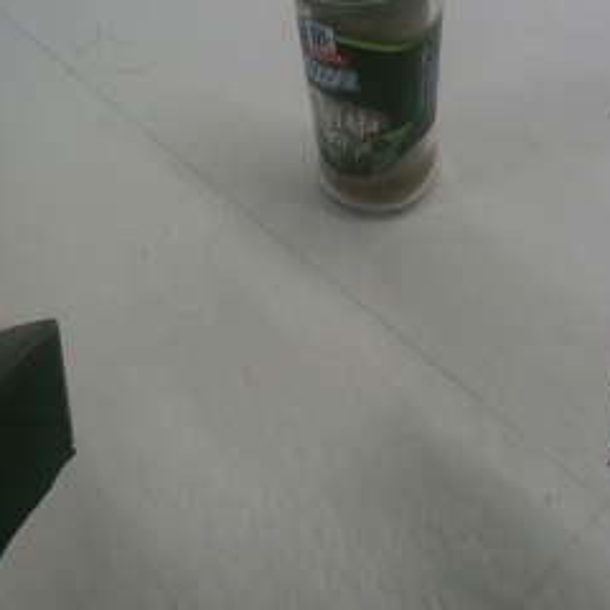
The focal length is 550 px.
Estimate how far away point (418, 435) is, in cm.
14.7
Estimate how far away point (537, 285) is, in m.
0.164
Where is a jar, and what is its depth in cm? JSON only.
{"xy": [369, 108], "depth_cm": 15.0}
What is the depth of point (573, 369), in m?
0.149
